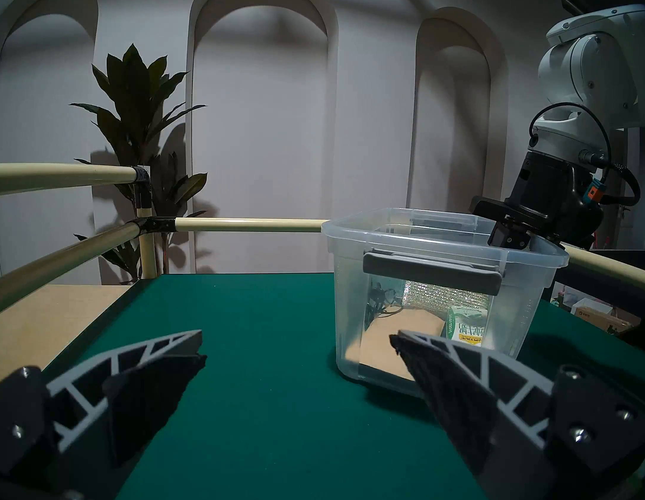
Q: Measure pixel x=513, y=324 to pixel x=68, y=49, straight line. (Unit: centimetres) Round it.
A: 234 centimetres.
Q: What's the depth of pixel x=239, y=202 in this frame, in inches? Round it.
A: 71 inches.
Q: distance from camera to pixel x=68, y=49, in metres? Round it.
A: 1.28 metres.
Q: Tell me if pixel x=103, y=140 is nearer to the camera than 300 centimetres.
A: Yes.
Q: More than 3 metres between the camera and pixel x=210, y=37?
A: No.
